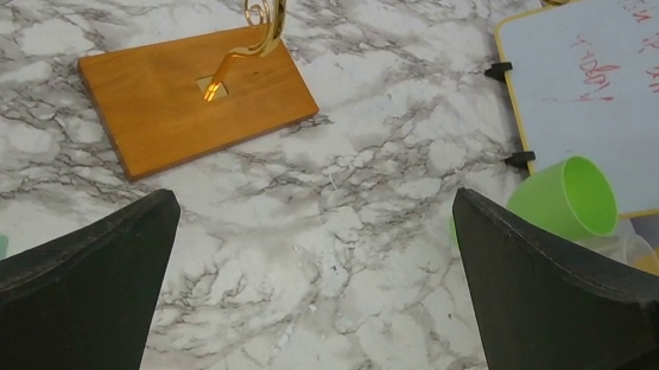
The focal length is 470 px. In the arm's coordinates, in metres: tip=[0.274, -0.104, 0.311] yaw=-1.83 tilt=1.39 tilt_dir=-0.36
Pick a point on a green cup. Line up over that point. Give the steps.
Green cup: at (565, 199)
Where the gripper would land: (149, 314)
Error right in the image ≈ 0.330 m
Error up in the image ≈ 0.104 m
Image right, in the arm's axes = (cos(yaw), sin(yaw)) = (cos(-1.83), sin(-1.83)) = (-0.256, -0.967)
Image up, in the arm's axes = (-sin(yaw), cos(yaw)) = (0.967, -0.256)
Move = error right · image right + error up · image up = 0.330 · (-0.256, -0.967) + 0.104 · (0.967, -0.256) = (0.016, -0.346) m
Target = tip + move = (0.274, -0.104) + (0.016, -0.346) = (0.290, -0.450) m
Length of the move = √(0.016² + (-0.346)²) = 0.346 m
Lined up already (within 0.02 m)? 0.346 ≥ 0.02, so no
